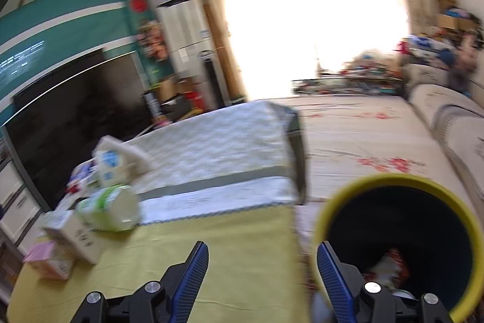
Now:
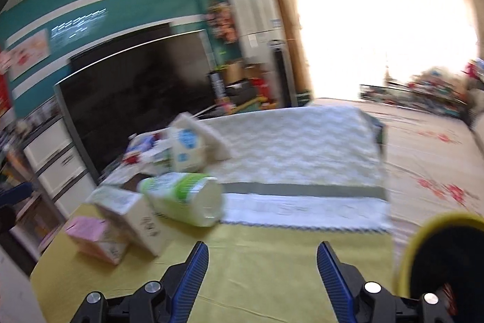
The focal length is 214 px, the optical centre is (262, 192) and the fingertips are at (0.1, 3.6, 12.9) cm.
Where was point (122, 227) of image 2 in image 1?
[65, 244]
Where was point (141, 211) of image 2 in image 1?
[75, 225]
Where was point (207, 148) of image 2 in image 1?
[131, 165]
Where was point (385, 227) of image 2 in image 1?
[280, 200]
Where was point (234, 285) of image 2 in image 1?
[149, 274]
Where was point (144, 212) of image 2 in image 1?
[77, 226]
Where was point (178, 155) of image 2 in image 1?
[104, 175]
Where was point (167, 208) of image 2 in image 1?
[96, 221]
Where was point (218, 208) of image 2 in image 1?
[135, 213]
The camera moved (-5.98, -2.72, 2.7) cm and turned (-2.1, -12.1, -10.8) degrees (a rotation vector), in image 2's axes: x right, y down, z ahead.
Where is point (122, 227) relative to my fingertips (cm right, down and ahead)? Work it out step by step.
Match in image 1: (65, 244)
Lens distortion: too large to triangulate
Depth ≈ 21.3 cm
Right of the camera ≈ -16.6 cm
Down from the camera ≈ 4.2 cm
Offset = (right, down, depth) - fingertips = (-16.6, 4.2, 21.3) - (0.1, 3.6, 12.9) = (-16.7, 0.6, 8.4) cm
Would the fingertips close on that exact spot? no
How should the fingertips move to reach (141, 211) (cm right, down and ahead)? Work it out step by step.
Match in image 1: (75, 225)
Lens distortion: too large to triangulate
Depth ≈ 19.5 cm
Right of the camera ≈ -12.4 cm
Down from the camera ≈ 1.9 cm
Offset = (right, down, depth) - fingertips = (-12.4, 1.9, 19.5) - (0.1, 3.6, 12.9) = (-12.5, -1.7, 6.6) cm
Would the fingertips close on that exact spot? no
